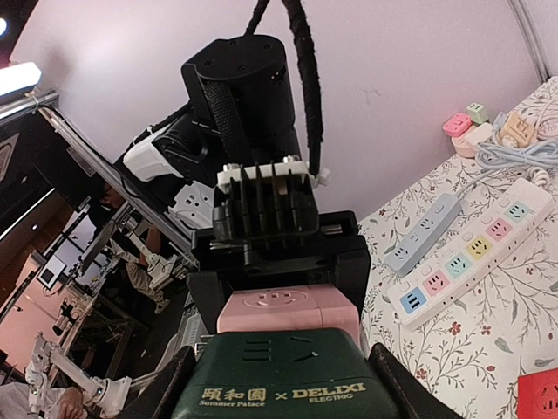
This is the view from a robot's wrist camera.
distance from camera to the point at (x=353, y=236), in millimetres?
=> Around 169 millimetres
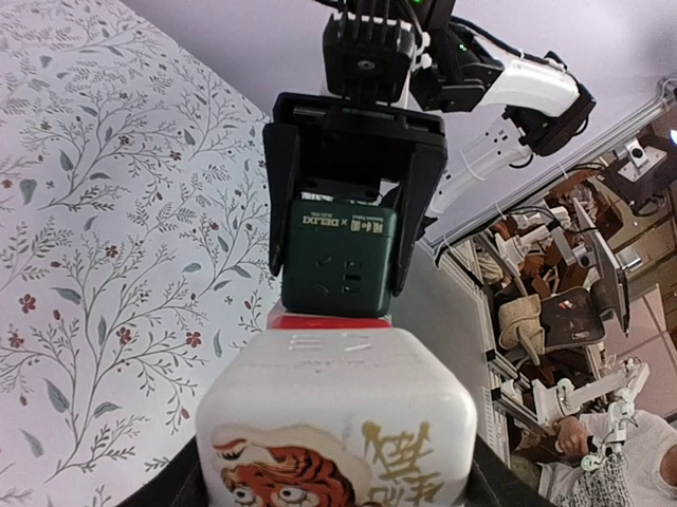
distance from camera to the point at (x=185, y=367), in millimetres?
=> Around 317 millimetres
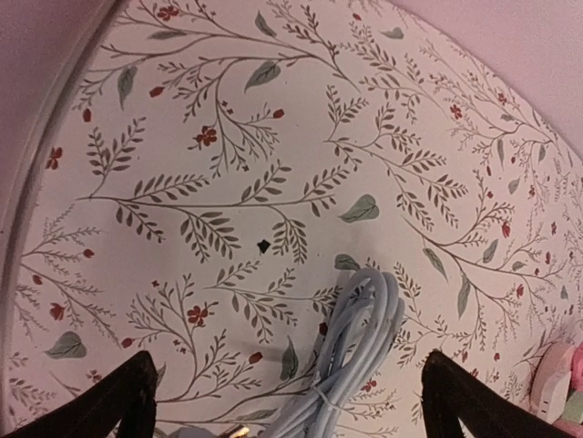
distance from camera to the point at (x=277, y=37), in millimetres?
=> Around 208 millimetres
